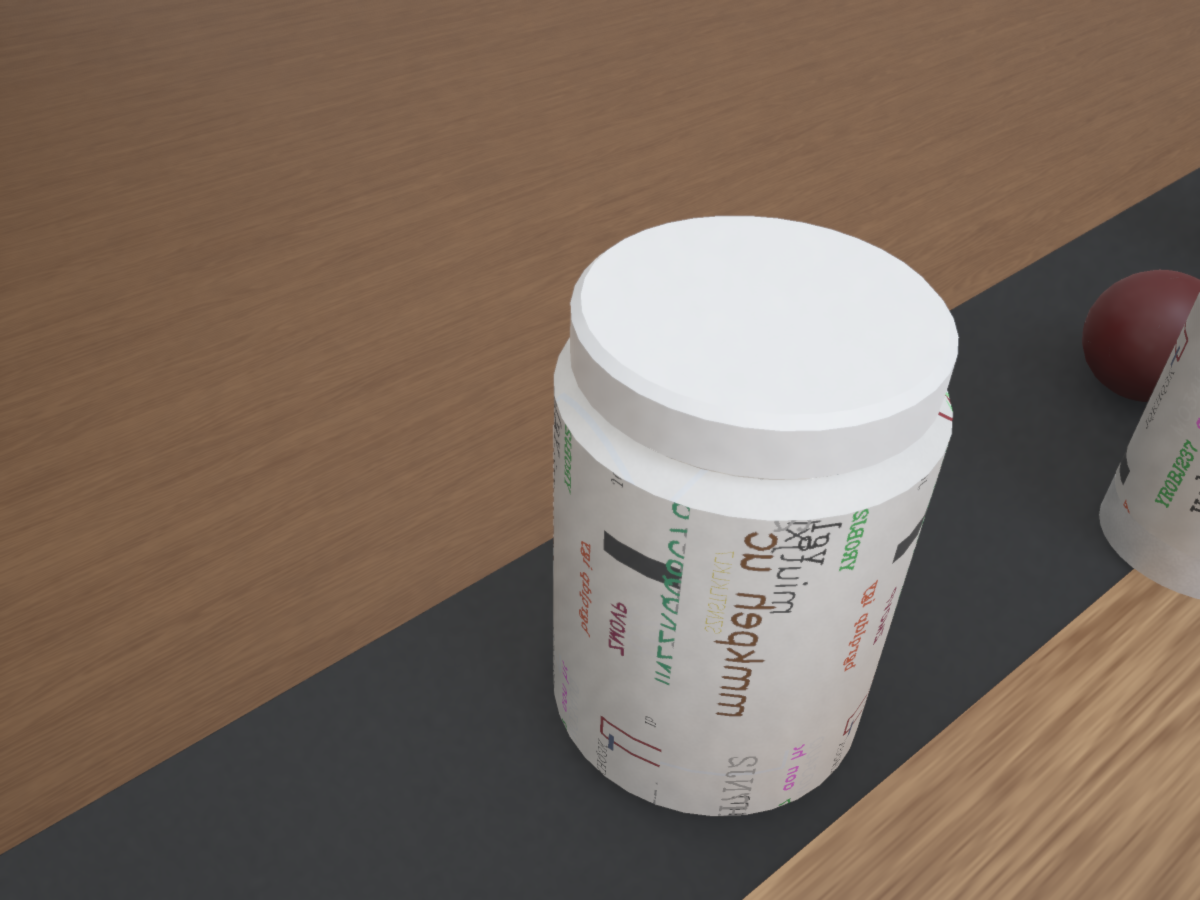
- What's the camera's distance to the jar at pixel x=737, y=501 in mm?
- 186mm, roughly.
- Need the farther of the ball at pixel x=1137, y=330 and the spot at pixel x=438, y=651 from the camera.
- the ball at pixel x=1137, y=330
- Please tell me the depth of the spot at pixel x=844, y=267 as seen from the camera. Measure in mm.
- I'd estimate 216mm.
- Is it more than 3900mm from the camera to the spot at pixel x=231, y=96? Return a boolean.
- False
